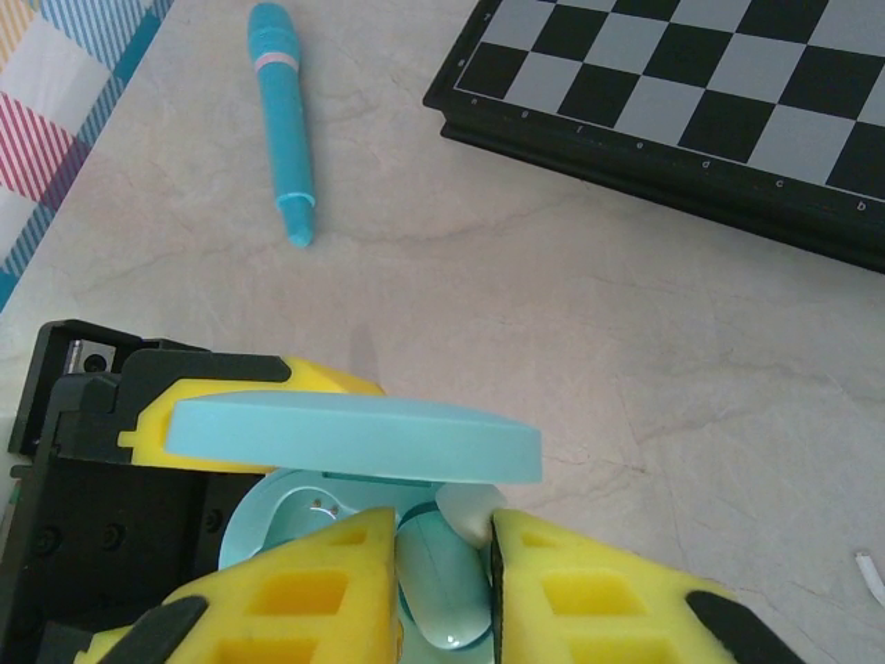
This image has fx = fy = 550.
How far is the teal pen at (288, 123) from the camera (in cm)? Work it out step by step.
Real span ≈ 3.2 cm
Edge pixels: (265, 126), (304, 122)
Apparent span = √((304 − 265)² + (126 − 122)²) = 39 px
Distance from the camera = focal length × real span ÷ apparent span = 550 × 3.2 ÷ 39 = 45.1 cm
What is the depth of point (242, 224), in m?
0.479
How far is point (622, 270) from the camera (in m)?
0.353
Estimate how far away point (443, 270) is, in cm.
39.9
